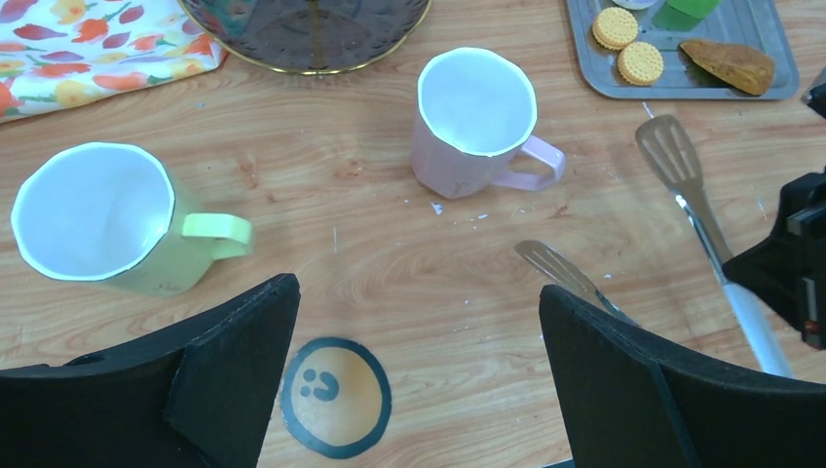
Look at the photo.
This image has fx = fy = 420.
Would the round smiley sticker at column 336, row 405 come within reach after the fingertips travel 30 cm straight toward it?
yes
If the robot picked up the round smiley sticker at column 336, row 405 and carried it over to the yellow-green mug at column 113, row 229, would it move up or down in the image?
up
Left or right: which way does the pink mug at column 477, row 97 travel to reach the yellow-green mug at column 113, row 229 in this shot?
left
When the yellow-green mug at column 113, row 229 is moved to the pink mug at column 477, row 97, is the motion up or down in the image?
up
